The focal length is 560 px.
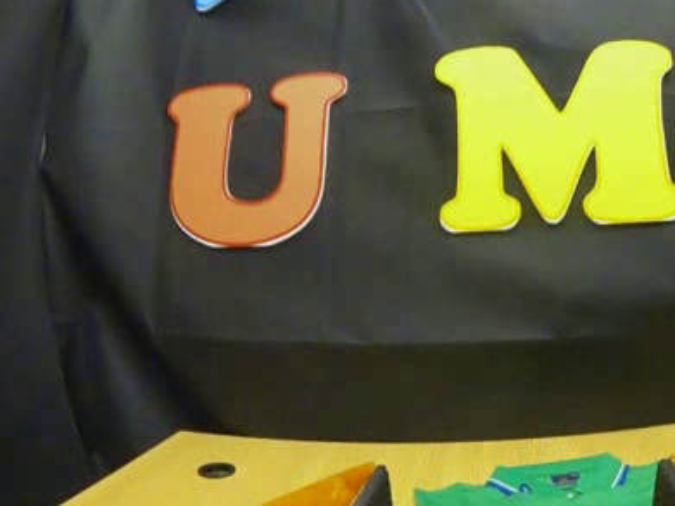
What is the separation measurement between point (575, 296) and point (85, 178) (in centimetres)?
77.9

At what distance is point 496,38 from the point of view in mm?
717

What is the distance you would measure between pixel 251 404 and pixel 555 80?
68.9cm

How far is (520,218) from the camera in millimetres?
697

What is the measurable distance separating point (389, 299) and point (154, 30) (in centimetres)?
68.5

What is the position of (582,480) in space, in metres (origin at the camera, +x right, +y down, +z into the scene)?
(0.252, 0.295, 0.523)

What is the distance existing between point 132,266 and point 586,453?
0.722m

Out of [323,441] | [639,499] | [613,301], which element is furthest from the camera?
[323,441]

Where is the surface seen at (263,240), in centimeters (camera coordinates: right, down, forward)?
(-11.0, -1.9, 80.2)

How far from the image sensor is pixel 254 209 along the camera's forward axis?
2.664 feet

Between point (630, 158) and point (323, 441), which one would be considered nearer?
point (630, 158)

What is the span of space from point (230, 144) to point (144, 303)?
0.304 m

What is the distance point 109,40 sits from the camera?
87.6cm

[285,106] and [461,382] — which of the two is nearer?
[461,382]

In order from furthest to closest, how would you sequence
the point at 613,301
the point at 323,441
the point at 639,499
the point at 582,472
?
the point at 323,441, the point at 613,301, the point at 582,472, the point at 639,499

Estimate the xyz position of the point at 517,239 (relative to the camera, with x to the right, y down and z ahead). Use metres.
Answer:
(0.234, -0.021, 0.695)

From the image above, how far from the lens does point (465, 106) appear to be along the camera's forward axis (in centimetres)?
72.4

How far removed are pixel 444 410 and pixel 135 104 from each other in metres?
0.731

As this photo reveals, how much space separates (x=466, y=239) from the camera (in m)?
0.716

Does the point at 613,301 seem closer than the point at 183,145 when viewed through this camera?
Yes

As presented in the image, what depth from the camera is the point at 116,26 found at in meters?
0.883

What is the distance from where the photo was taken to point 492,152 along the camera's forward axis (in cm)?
70.8

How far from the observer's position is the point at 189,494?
597 millimetres
